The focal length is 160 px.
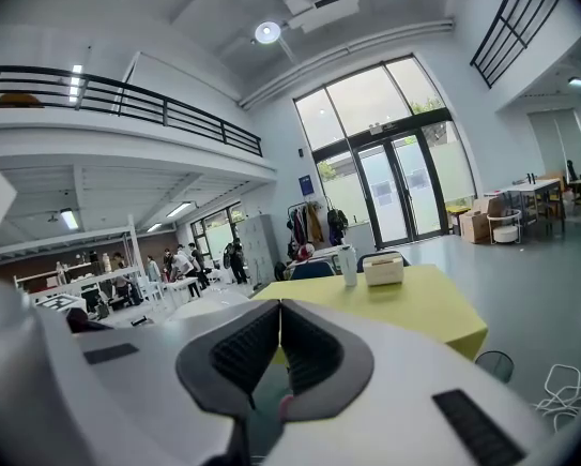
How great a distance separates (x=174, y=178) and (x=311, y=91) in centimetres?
415.5

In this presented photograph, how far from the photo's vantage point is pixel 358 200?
361.8 centimetres

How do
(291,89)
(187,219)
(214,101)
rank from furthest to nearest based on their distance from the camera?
(187,219) → (291,89) → (214,101)

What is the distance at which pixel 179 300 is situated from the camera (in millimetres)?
3803

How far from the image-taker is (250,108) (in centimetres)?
399.4

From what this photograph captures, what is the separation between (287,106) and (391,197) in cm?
357.2

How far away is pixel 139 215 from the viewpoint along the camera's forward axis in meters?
3.833

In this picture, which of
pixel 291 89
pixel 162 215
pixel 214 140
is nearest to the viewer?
pixel 214 140

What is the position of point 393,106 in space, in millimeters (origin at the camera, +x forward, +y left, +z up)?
(2836, -2489, 2954)

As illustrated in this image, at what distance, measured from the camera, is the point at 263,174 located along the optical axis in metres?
3.626

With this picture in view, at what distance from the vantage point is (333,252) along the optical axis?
2718mm

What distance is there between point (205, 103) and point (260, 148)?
1.849 meters

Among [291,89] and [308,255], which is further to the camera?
[291,89]

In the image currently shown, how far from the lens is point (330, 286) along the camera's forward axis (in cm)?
100.8

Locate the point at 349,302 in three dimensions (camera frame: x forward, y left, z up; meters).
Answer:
(0.762, -0.296, -0.352)

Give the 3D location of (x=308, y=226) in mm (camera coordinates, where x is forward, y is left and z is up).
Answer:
(3400, -386, 135)

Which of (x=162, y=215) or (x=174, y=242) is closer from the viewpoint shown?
(x=162, y=215)

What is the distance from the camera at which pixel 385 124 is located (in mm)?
2988

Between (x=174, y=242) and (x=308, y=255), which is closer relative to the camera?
(x=308, y=255)

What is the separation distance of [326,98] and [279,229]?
3822mm

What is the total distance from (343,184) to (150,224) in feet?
20.911

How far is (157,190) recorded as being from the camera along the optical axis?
285.2 cm

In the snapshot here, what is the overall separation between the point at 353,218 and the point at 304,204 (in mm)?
1239
